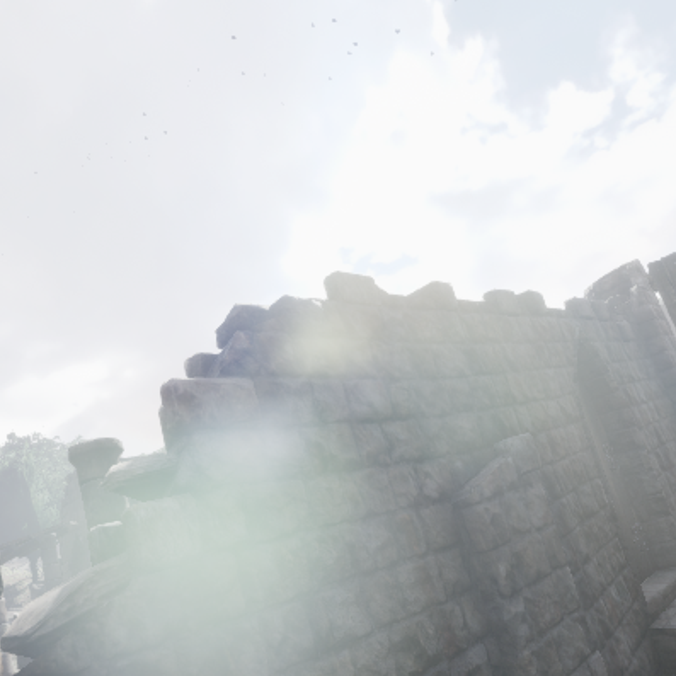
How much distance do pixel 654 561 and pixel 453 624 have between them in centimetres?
626

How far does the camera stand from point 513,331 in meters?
7.74

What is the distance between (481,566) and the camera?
5.05m

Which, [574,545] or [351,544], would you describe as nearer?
[351,544]

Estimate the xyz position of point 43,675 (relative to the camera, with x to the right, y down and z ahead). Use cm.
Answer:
(-145, 167, 242)

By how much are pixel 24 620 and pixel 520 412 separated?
5.89m

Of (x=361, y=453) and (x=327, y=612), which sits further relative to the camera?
(x=361, y=453)

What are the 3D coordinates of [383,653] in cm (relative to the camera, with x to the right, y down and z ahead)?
(34, 240, 395)

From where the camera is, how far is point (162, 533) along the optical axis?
3083 millimetres

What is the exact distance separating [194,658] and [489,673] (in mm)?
2967

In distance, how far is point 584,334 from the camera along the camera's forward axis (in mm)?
9551

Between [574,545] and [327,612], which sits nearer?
[327,612]

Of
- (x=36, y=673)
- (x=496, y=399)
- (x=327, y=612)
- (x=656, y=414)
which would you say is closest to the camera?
(x=36, y=673)

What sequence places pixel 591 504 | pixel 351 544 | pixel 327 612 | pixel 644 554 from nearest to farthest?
1. pixel 327 612
2. pixel 351 544
3. pixel 591 504
4. pixel 644 554

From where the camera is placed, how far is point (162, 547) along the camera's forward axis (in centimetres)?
305

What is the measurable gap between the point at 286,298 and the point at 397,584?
259cm

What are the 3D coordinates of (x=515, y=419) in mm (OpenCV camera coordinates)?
(2144, 1043, 6823)

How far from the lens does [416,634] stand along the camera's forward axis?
4.26 meters

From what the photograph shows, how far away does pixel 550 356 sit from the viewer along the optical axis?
8345mm

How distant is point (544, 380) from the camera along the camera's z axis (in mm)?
7902

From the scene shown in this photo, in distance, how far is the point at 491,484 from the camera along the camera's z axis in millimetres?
5411

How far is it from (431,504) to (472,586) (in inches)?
33.1

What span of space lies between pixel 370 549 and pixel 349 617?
22.8 inches
